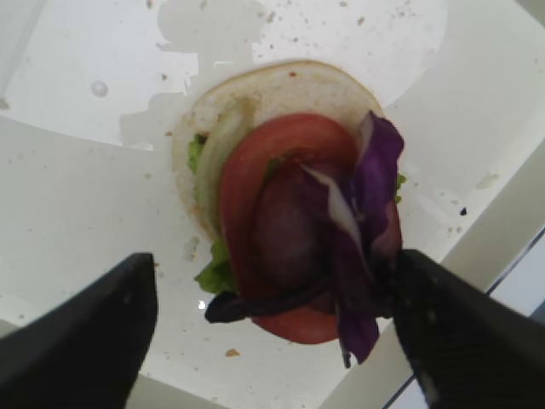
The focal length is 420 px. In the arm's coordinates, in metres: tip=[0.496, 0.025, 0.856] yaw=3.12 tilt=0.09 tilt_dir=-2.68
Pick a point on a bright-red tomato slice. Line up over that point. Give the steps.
Bright-red tomato slice: at (272, 170)
Spot straight below the gripper: (271, 248)
Gap right in the image ≈ 0.002 m
Gap up in the image ≈ 0.022 m
Image right, in the arm's axes = (cos(yaw), sin(yaw)) = (cos(3.12), sin(3.12)) = (-1.000, 0.022)
Image up, in the arm's axes = (-sin(yaw), cos(yaw)) = (-0.022, -1.000)
Move = gap right × image right + gap up × image up = 0.002 × (-1.000, 0.022) + 0.022 × (-0.022, -1.000) = (-0.002, -0.022) m
Goal = tip + move = (0.496, 0.025) + (-0.002, -0.022) = (0.494, 0.003) m
Length of the move = √((-0.002)² + (-0.022)²) = 0.022 m
Lined up already (within 0.02 m)? 0.022 ≥ 0.02, so no
